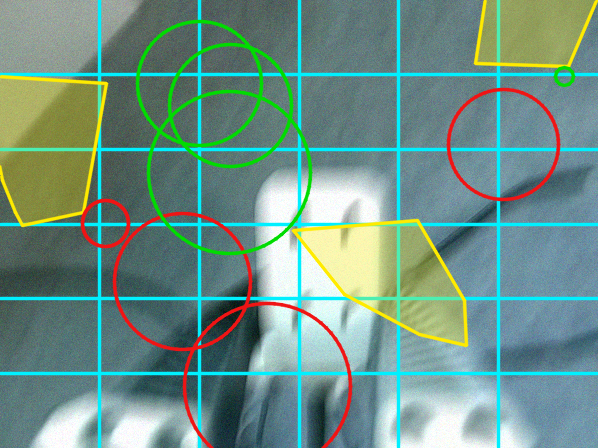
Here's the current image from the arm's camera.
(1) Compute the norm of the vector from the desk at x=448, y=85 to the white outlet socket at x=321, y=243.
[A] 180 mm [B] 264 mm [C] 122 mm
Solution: A
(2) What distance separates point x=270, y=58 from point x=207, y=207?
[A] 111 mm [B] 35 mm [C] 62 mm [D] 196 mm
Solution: A
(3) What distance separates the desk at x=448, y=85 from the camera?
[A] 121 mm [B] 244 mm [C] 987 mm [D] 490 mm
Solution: B
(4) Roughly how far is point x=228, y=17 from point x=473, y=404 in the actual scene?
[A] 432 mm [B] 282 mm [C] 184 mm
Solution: B
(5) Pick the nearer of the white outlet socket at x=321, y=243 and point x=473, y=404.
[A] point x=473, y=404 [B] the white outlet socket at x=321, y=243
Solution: A
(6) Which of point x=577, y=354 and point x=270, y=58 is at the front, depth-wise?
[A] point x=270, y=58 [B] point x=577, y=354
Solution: B
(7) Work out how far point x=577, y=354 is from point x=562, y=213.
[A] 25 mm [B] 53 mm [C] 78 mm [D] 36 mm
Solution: C
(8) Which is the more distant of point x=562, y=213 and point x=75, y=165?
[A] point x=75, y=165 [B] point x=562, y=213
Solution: A
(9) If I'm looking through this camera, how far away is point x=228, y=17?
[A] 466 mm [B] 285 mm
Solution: B
